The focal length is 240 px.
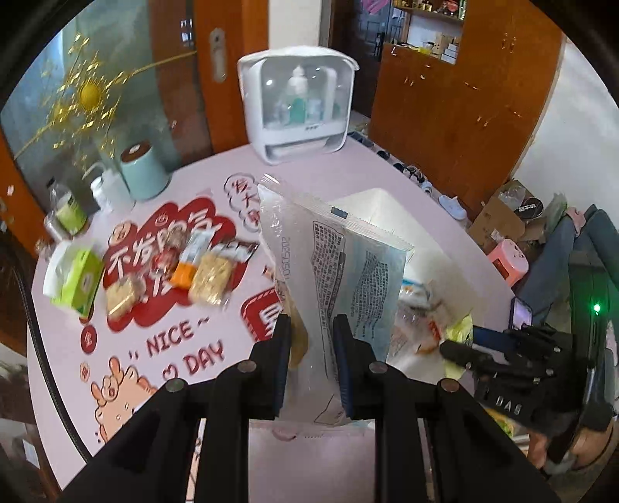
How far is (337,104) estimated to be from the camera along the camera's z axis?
1.637 ft

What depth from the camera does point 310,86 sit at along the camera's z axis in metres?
0.461

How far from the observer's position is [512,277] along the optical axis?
40.19 inches

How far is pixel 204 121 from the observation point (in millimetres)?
547

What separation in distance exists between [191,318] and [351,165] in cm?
53.0

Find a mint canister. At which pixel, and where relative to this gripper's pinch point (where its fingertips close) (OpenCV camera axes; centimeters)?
[141, 170], offset (-39.7, -25.3, 30.6)

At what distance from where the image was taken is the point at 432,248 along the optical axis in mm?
353

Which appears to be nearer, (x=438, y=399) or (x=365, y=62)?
(x=438, y=399)

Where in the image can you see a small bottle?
(70,213)

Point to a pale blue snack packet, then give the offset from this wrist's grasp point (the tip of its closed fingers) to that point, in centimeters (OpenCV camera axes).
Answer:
(348, 263), offset (2.2, -3.4, -0.5)

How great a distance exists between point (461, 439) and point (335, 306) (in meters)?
0.091

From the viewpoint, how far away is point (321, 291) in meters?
0.123

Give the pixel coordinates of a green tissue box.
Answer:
[77,283]

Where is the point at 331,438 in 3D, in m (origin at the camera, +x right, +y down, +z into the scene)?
(0.032, 0.243, 0.261)

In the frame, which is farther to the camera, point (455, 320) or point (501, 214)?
point (501, 214)

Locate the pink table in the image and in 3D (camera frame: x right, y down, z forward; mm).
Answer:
(186, 186), at (-313, -195, 533)

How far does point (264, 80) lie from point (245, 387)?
21.27 inches

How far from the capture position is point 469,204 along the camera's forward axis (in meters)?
1.516

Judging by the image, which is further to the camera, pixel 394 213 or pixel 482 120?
pixel 482 120

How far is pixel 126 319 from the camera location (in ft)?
1.089

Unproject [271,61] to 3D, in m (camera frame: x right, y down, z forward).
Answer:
(-0.078, -0.427, 0.369)

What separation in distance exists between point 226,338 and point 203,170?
0.461 meters
